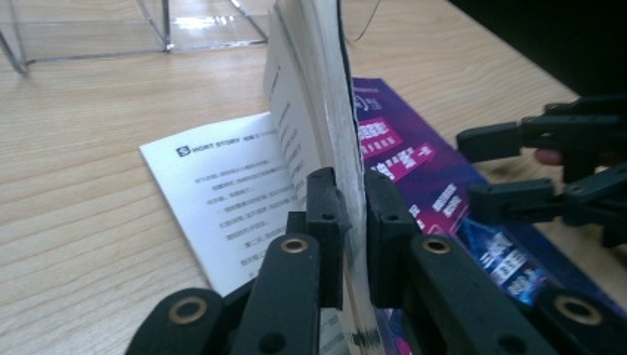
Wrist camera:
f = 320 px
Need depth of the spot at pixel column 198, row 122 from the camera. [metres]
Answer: The camera is 0.190 m from the spot at pixel column 198, row 122.
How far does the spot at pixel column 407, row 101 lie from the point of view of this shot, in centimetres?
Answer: The spot at pixel column 407, row 101 sits about 26.6 cm away.
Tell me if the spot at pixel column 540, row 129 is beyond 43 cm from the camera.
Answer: No
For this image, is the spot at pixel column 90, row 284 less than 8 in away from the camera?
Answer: Yes
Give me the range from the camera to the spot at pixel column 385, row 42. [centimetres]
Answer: Estimated at 32.1 cm.
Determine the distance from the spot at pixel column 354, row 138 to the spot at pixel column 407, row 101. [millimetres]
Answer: Just about 194 mm.
